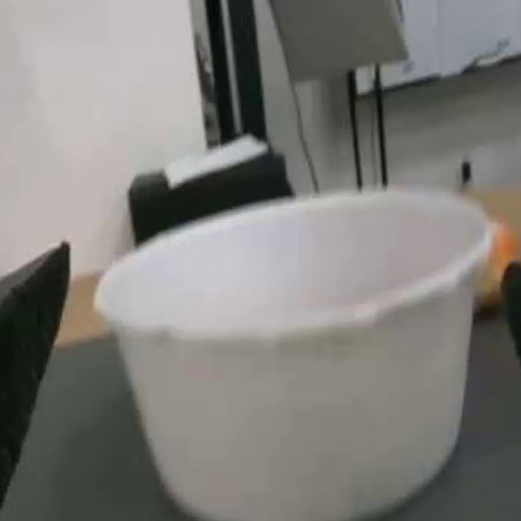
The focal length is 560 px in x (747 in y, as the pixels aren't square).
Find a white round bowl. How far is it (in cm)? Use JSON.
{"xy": [296, 332], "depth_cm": 22.8}
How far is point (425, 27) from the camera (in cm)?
282.2
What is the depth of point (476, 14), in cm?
285.2
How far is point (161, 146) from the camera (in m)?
0.791
